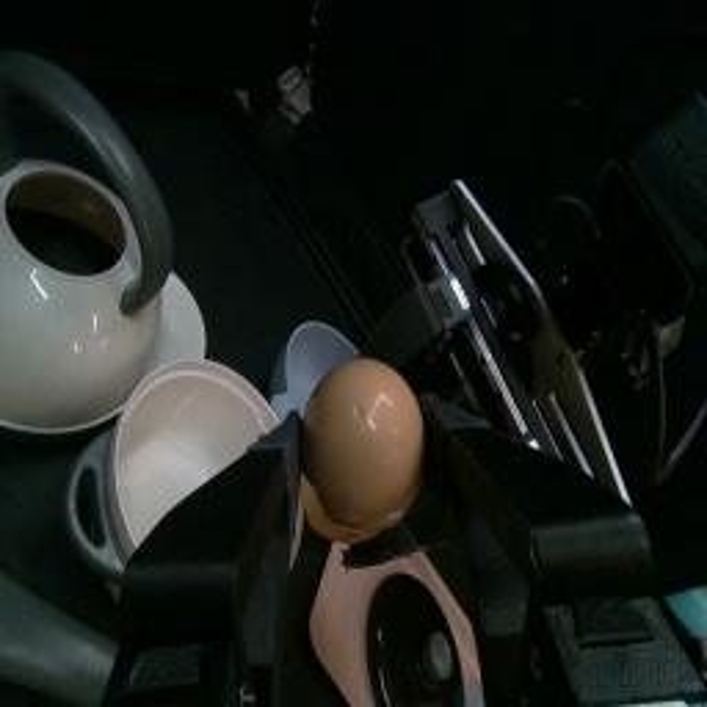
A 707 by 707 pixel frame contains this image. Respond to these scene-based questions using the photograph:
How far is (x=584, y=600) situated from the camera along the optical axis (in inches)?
2.82

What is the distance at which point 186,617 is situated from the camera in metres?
0.069

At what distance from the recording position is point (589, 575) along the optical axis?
0.234 ft

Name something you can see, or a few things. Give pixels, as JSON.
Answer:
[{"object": "smooth egg", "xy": [363, 443]}]

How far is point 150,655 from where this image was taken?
6.9cm

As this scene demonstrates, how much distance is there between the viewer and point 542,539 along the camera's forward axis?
73 millimetres

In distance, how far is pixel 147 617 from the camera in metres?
0.069

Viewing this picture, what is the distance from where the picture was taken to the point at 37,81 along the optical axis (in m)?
0.180

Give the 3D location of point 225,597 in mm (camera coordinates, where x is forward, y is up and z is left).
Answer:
(69, -29, 21)

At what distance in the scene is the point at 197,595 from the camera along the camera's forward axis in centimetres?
7.0
